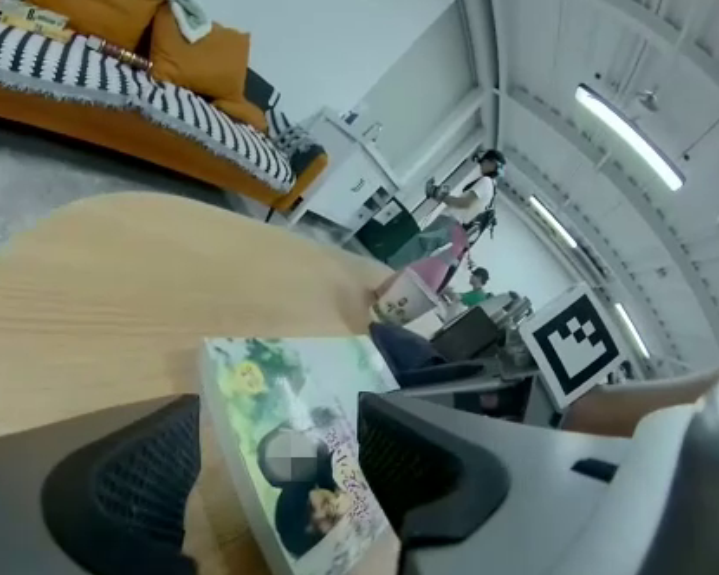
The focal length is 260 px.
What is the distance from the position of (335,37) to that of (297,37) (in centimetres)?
29.9

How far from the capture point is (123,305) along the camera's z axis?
0.380ft

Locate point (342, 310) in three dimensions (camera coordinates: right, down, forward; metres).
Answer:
(-0.023, 0.032, 0.361)

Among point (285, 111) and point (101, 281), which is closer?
point (101, 281)

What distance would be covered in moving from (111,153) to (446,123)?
12.146ft

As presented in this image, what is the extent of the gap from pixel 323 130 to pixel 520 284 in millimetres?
5048

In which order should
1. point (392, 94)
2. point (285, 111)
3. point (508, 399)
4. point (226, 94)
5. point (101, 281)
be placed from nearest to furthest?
point (101, 281), point (508, 399), point (226, 94), point (285, 111), point (392, 94)

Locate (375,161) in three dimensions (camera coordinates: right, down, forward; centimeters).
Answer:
(15.3, -95.2, 192.7)

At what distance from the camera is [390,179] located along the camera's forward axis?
2291 millimetres

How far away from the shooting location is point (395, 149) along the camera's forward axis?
10.307 feet

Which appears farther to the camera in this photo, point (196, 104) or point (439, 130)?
point (439, 130)

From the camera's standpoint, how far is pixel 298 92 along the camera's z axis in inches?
60.08

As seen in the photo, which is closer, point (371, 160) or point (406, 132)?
point (371, 160)

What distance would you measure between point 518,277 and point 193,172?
231.17 inches

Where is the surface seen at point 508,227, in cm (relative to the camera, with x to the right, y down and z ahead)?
(308.9, -115.2, 529.1)

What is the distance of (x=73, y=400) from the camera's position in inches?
2.71

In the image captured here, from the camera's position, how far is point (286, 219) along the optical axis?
190.0cm

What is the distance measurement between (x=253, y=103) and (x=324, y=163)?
59.7cm

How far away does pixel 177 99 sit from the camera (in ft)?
2.154

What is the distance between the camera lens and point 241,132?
1.000 metres

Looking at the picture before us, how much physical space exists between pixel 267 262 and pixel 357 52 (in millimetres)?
2085

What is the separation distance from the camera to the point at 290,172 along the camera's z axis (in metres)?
1.229

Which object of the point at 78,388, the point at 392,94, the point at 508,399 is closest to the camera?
the point at 78,388
